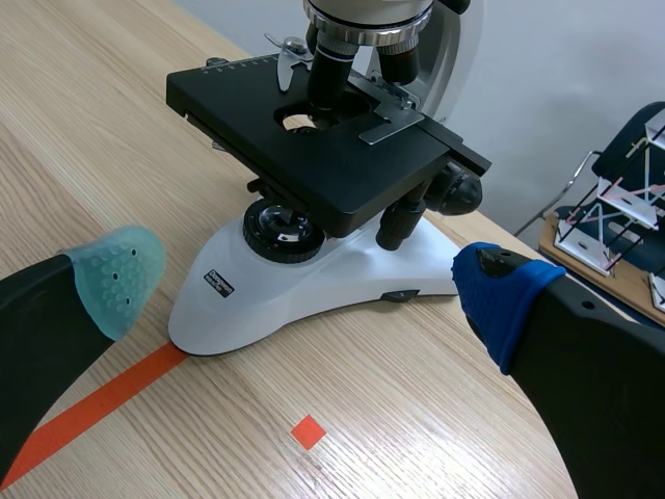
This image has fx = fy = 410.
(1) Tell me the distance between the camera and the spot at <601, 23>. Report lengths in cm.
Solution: About 113.9 cm
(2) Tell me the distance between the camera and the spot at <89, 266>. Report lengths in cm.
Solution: About 8.9 cm
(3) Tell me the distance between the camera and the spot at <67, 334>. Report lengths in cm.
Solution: About 8.6 cm
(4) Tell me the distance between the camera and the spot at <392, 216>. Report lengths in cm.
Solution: About 31.7 cm
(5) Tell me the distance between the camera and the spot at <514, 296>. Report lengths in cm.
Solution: About 9.4 cm
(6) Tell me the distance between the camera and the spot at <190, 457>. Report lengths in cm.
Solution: About 26.9 cm
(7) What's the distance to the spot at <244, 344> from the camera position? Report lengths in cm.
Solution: About 31.2 cm
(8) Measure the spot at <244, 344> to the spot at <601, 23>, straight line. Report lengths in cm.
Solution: About 136.3 cm
